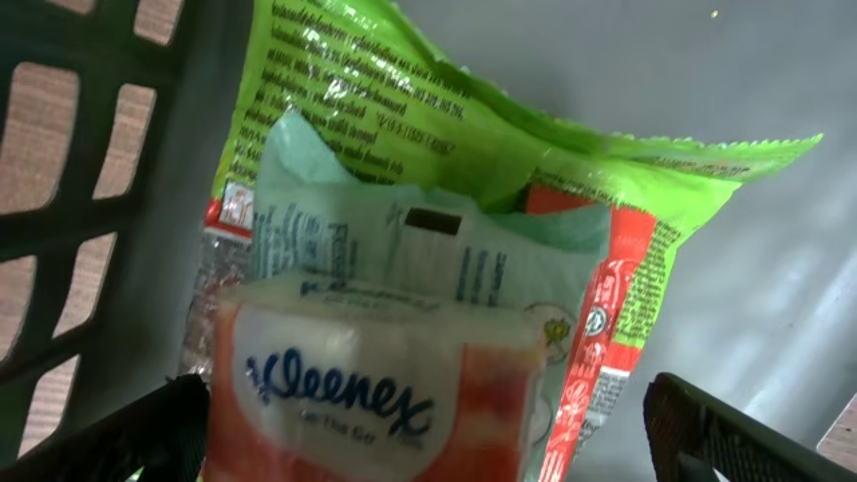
Estimate the sideways and vertical offset of the orange-and-white Kleenex tissue pack at (375,388) from the gripper's line of sight.
[1] left: 0.3 inches, then up: 0.9 inches
[2] left: 0.3 inches, then down: 0.9 inches
[1] left: 0.3 inches, then up: 0.9 inches

What is the forward (approach-axis) distance from the jaw tips to the bright green crinkled foil bag at (401,93)?
[1] 2.4 inches
[2] 1.2 inches
[2] 1.2 inches

Based on the hand-eye camera, up or down to aim at the pale green printed packet at (388,248)?
[1] up
[2] down
[1] up

What is the fingertip distance to the red-edged wrapper at (609,334)?
[1] 2.2 inches
[2] 4.3 inches
[3] 1.2 inches
[4] 8.1 inches
[1] 2.2 inches

how far left or right do the fingers have to go to be in line with the pale green printed packet at (388,248)
Measure in inches.
Left: 0.3 inches

You're looking through the wrist camera. How would you move to aim straight at the bright green crinkled foil bag at (401,93)?
[1] left: 0.2 inches, then down: 2.3 inches
[2] left: 0.2 inches, then up: 2.3 inches
[2] left: 0.2 inches, then up: 2.3 inches

